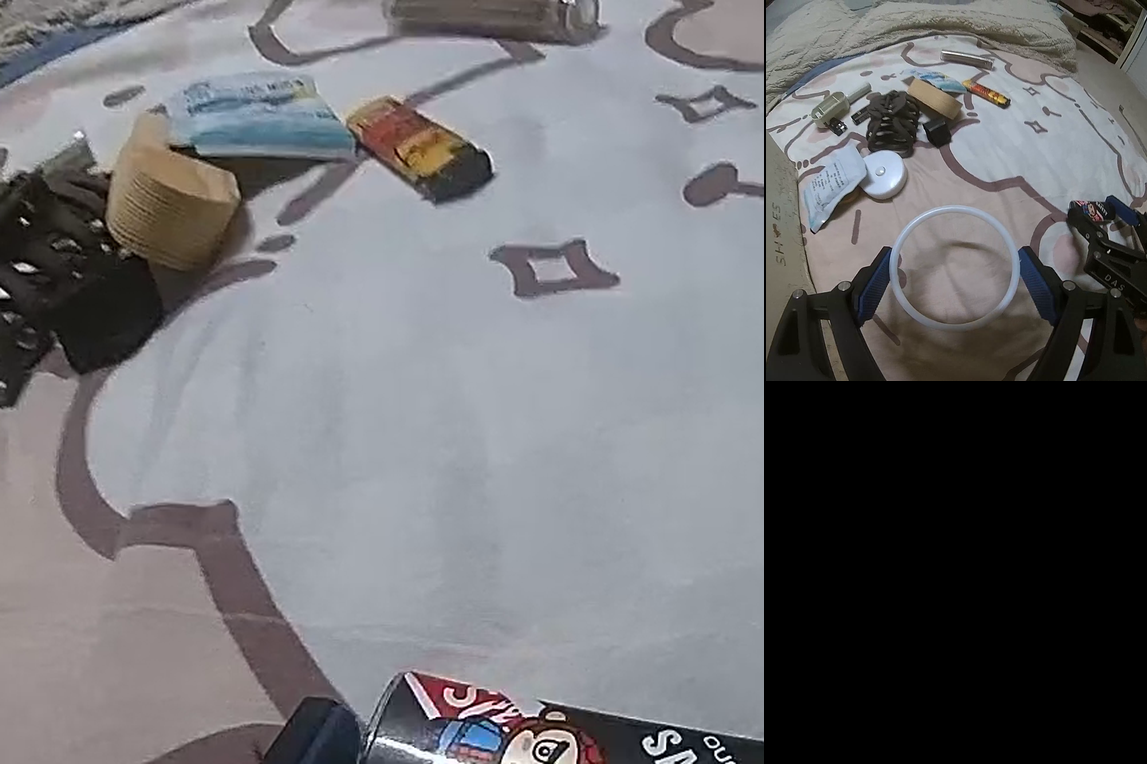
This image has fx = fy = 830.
Quick one: how much further out is the point at (244, 46) than the point at (648, 26) (centimeters)? Number only.
9.1
distance from camera to the point at (675, 509) (centimeters)? Number only.
14.2
Do you think the point at (462, 100) or the point at (319, 343) is closer to the camera?
point at (319, 343)
Please tell me whether the point at (475, 554) or the point at (387, 61) is farther from the camera.
point at (387, 61)
how far apart the point at (319, 343) and the point at (387, 61)
Measure in centimeters. Number only.
18.8
What's the distance between the point at (462, 100) and the point at (675, 509) (centimeters)? Number only.
20.1
Distance of the point at (475, 554) relative to the point at (244, 46) (centimeters)? Number only.
34.0
